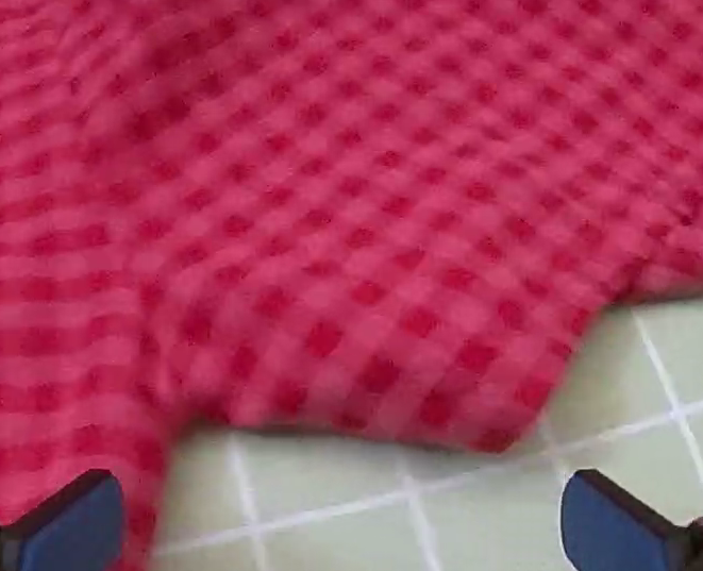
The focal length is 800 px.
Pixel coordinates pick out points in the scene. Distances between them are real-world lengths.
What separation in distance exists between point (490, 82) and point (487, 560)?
0.143 metres

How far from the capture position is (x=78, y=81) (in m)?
0.215

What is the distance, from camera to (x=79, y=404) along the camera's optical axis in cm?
17.0

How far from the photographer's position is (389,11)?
9.83 inches

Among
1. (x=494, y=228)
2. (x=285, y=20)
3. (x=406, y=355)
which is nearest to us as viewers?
(x=406, y=355)

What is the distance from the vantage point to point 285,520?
17.5 centimetres

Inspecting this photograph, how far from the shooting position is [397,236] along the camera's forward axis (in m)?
0.200

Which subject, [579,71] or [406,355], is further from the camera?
[579,71]

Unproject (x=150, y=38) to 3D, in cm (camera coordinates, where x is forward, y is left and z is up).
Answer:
(21.5, 5.7, 7.0)

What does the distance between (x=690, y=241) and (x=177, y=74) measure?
0.156 meters

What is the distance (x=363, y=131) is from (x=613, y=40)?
0.317 ft

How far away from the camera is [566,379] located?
202 mm

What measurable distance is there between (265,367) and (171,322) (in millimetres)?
25

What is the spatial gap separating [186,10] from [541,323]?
13.5 centimetres

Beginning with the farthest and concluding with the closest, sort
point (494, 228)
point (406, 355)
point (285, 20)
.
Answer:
point (285, 20)
point (494, 228)
point (406, 355)

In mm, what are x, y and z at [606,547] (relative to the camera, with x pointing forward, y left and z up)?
(120, -42, -42)

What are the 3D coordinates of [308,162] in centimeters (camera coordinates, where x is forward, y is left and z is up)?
(21.7, 1.2, 3.4)

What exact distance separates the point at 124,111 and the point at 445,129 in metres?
0.093

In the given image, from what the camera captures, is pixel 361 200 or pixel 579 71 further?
pixel 579 71

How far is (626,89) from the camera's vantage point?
243 millimetres

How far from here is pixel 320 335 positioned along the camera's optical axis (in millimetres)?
178

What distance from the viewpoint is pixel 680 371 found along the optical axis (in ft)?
0.681
